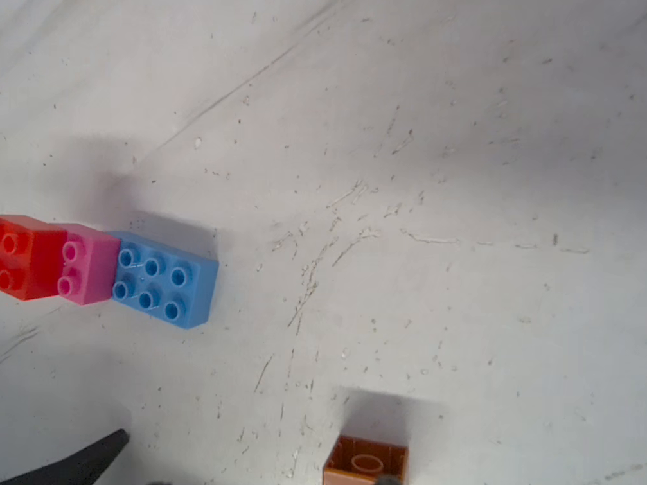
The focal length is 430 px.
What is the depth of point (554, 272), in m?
0.171
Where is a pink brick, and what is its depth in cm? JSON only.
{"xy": [88, 249], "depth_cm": 20.8}
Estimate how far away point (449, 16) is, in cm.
18.1
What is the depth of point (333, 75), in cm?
20.0
